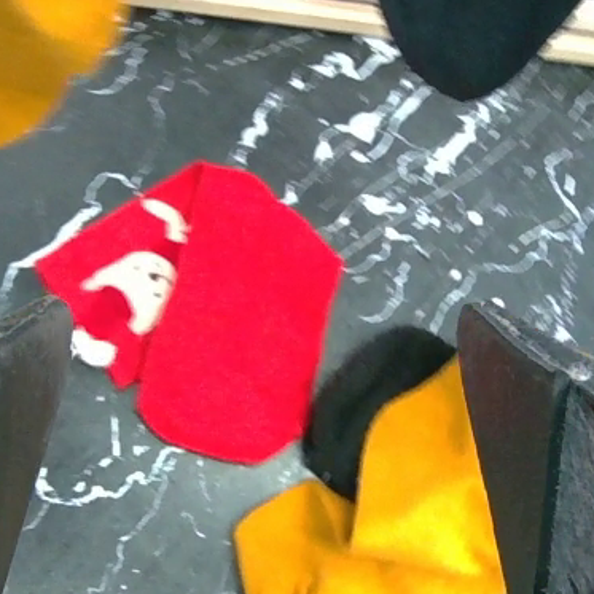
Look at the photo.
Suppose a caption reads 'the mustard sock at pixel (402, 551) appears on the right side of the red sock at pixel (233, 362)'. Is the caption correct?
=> Yes.
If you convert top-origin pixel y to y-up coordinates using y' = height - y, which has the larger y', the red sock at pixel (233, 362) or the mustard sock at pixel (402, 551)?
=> The red sock.
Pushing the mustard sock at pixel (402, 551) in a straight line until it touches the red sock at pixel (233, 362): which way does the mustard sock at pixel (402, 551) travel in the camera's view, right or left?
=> Left.
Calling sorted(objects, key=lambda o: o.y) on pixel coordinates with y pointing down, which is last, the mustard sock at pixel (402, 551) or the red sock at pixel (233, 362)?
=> The mustard sock.
